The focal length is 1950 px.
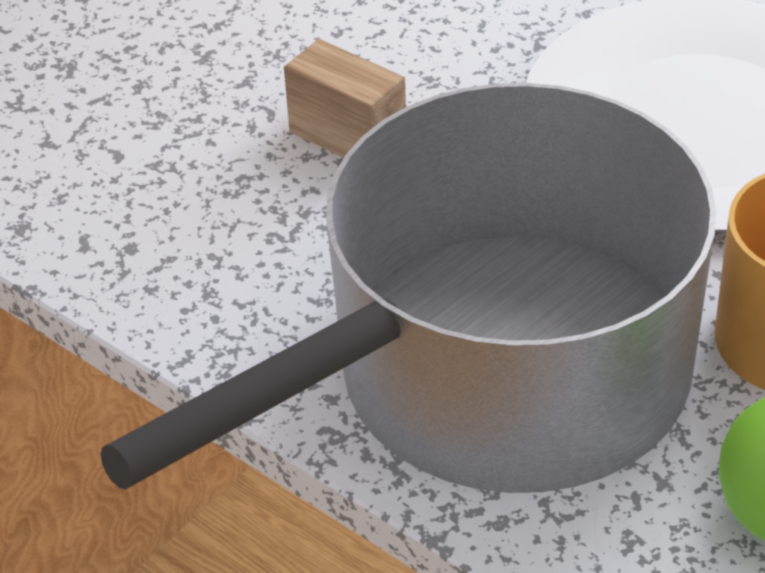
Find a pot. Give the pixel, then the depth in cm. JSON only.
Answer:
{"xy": [498, 261], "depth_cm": 113.2}

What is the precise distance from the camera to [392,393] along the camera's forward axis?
0.998 m

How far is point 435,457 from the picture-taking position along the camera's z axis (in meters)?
1.012

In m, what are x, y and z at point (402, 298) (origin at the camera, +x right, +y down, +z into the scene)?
(0.011, 0.007, 1.113)

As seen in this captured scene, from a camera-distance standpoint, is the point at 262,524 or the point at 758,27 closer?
the point at 758,27

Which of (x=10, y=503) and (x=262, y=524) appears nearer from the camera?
(x=10, y=503)

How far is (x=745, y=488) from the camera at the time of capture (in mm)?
947

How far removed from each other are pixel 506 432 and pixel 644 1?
41.9 cm

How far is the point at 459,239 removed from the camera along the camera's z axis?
3.744 ft

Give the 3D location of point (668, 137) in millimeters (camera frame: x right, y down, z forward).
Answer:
(152, -79, 1037)

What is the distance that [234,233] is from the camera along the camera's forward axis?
1.163 metres

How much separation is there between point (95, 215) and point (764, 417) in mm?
439

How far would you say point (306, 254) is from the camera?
3.766ft

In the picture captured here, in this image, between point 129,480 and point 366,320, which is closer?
point 129,480

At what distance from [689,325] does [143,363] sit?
0.307 meters

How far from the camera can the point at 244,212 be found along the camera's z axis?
3.858 ft

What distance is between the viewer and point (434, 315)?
1102 millimetres

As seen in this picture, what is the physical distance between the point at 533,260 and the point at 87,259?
26.3cm
